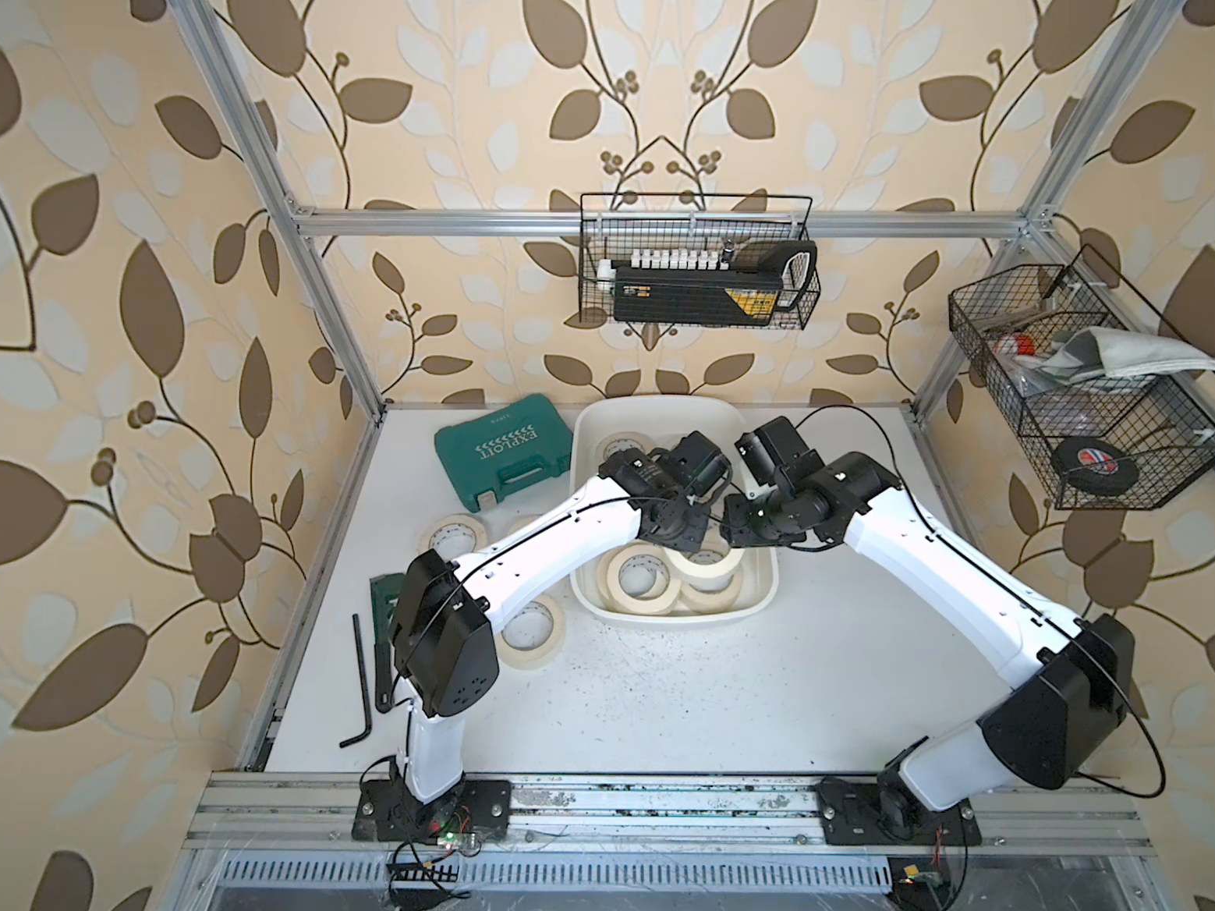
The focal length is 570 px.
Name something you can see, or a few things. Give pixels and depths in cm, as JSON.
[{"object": "green tool case", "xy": [489, 455], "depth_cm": 108.5}, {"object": "black hex key", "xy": [368, 722], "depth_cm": 82.2}, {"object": "aluminium base rail", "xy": [568, 830], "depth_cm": 74.3}]
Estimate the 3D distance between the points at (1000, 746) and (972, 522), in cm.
74.4
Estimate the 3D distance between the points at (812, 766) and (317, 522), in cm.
91.6
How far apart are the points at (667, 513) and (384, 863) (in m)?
0.584
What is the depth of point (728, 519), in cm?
71.6
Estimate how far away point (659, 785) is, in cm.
78.2
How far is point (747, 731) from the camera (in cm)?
83.8
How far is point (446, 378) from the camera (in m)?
1.208
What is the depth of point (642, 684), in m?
0.867
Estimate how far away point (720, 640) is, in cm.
90.8
